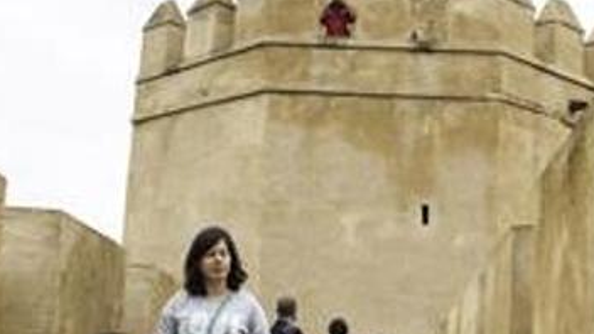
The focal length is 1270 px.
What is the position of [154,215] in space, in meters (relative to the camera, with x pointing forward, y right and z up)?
(22.95, -2.56, -0.87)

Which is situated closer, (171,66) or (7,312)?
(7,312)

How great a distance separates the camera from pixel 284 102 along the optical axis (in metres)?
21.6

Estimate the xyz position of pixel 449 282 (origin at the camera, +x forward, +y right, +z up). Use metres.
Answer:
(20.60, 2.50, -1.89)

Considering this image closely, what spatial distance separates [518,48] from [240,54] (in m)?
4.80

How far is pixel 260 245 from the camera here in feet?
68.7

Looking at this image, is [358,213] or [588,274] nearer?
[588,274]

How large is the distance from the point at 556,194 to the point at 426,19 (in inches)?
746

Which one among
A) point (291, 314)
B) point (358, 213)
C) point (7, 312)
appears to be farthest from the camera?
point (358, 213)

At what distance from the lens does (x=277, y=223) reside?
21049 millimetres

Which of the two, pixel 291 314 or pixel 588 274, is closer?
pixel 588 274

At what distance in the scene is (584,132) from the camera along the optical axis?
8.96 feet

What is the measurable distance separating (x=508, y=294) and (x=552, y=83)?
715 inches

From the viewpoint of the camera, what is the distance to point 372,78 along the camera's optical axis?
21533mm

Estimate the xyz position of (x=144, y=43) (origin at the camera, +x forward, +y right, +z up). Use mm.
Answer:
(24377, -2908, 2369)

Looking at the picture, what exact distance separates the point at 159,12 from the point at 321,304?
7013 millimetres

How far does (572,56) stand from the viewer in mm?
22475

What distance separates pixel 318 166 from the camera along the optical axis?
21304 mm

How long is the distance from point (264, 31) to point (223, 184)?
2722 millimetres

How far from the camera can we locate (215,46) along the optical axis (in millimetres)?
22681

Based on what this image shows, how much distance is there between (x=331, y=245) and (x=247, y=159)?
2121 millimetres

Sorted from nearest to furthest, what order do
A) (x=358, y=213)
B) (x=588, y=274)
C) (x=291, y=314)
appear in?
(x=588, y=274)
(x=291, y=314)
(x=358, y=213)

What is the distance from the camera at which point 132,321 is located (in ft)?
19.4
